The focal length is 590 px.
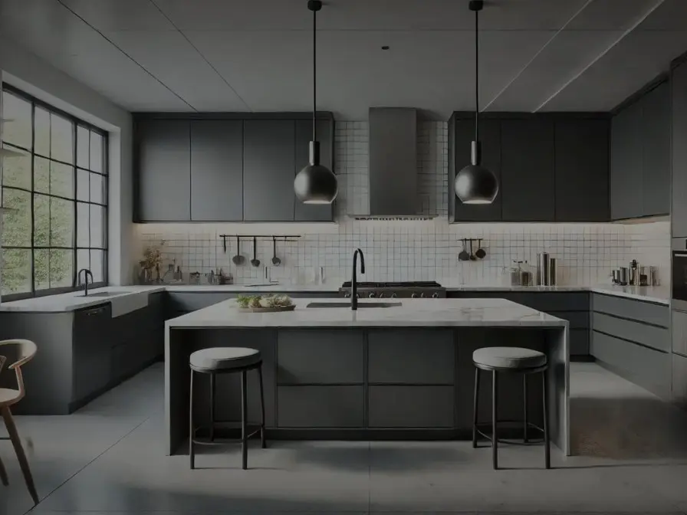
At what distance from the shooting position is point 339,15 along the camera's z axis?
12.1ft

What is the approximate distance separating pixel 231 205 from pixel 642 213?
13.6ft

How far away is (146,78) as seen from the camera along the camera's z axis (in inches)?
202

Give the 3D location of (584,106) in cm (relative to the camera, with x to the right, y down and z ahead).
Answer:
(251, -157, 604)

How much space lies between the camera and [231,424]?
3.66 m

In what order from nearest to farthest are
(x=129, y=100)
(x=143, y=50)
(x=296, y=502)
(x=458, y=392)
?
(x=296, y=502), (x=458, y=392), (x=143, y=50), (x=129, y=100)

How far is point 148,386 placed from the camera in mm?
5135

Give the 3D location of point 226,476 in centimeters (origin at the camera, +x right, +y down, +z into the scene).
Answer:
(-61, 115, 309)

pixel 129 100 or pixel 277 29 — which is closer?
pixel 277 29

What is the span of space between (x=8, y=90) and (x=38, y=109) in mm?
462

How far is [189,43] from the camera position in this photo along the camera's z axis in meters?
4.23

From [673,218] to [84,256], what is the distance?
5279mm

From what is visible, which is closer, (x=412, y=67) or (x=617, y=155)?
(x=412, y=67)

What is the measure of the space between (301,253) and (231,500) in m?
4.19

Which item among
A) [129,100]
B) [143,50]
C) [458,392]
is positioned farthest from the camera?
[129,100]

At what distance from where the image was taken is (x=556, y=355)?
136 inches

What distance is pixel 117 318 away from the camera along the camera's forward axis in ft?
16.7

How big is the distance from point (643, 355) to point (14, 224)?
5290mm

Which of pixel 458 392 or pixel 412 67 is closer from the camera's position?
pixel 458 392

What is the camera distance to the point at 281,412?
3628 millimetres

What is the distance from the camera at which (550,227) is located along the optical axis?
6705 mm

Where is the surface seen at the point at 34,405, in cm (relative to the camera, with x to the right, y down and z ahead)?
(-223, 107, 427)

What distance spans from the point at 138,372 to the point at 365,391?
298 centimetres
